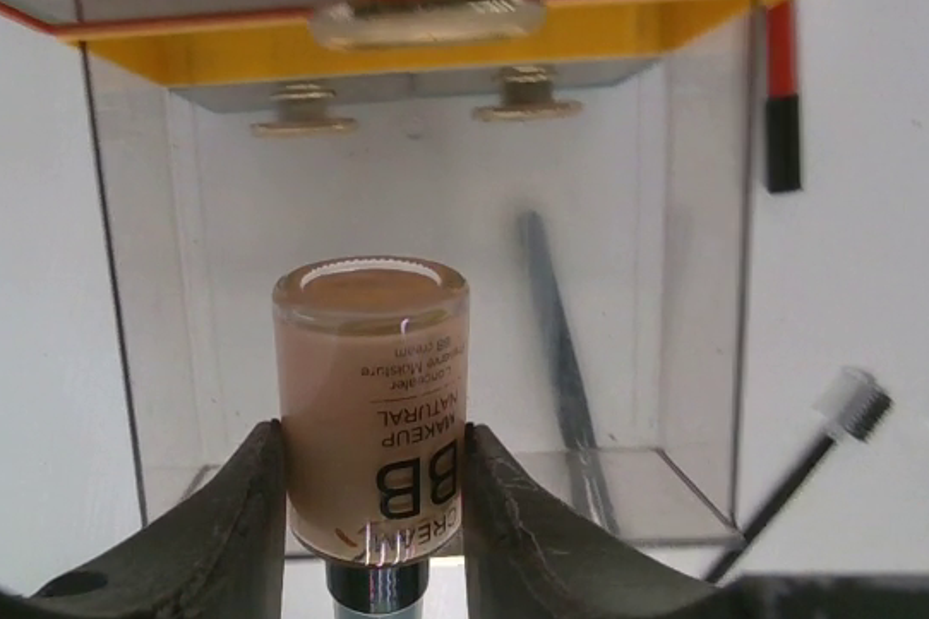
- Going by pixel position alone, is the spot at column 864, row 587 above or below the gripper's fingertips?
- Below.
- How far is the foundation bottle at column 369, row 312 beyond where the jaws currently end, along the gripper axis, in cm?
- 0.7 centimeters.
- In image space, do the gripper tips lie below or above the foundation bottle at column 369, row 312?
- Below.
